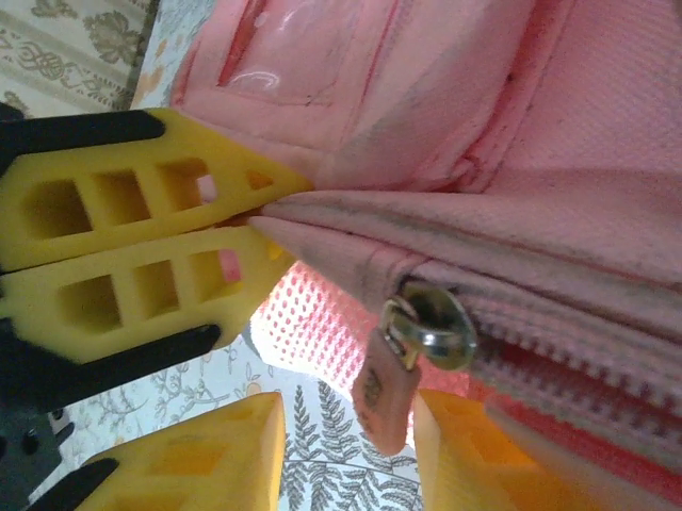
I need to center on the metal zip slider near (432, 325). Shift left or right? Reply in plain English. My answer: right.
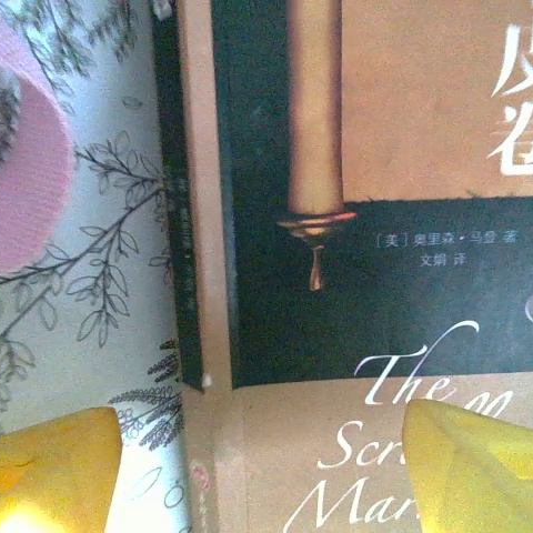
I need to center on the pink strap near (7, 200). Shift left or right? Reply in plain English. My answer: left.
